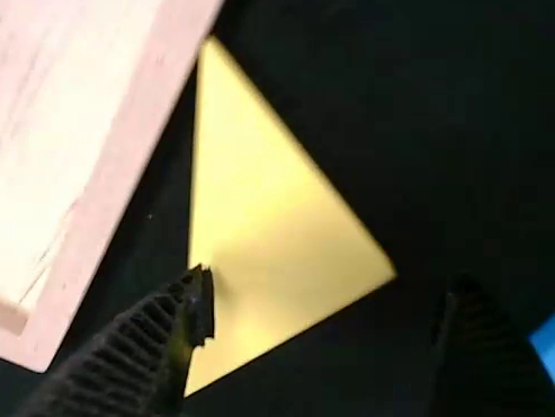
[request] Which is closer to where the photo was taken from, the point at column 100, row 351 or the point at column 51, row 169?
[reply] The point at column 100, row 351
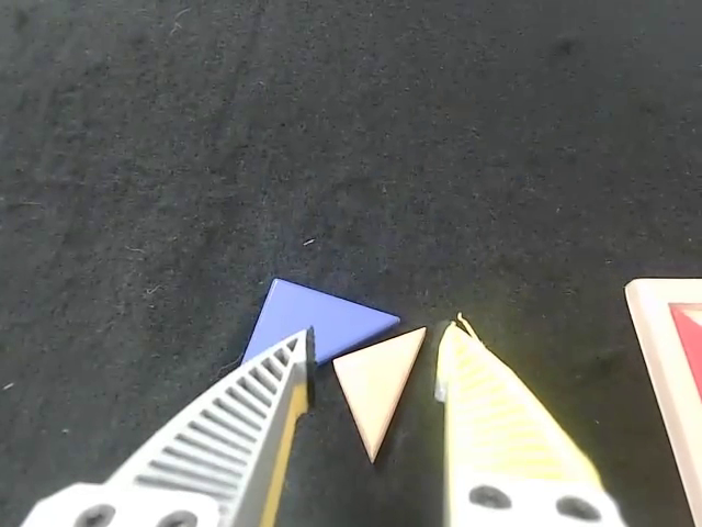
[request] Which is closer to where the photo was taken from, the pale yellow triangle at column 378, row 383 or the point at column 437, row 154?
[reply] The pale yellow triangle at column 378, row 383
